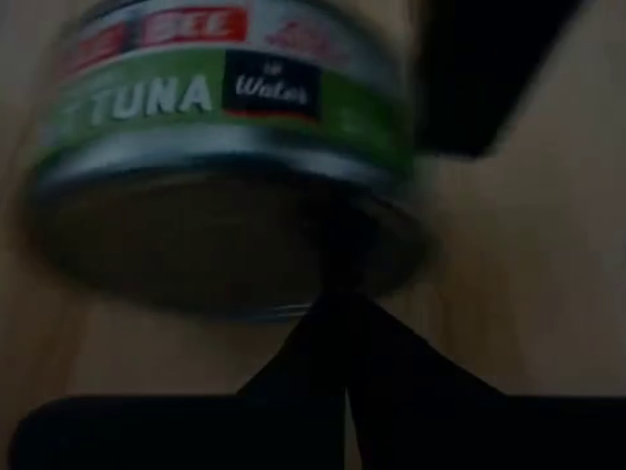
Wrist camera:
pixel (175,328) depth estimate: 12.9 cm
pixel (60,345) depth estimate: 13.1 cm
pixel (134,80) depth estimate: 6.7 cm
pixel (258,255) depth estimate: 8.7 cm
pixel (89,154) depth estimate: 6.6 cm
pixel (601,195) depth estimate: 13.3 cm
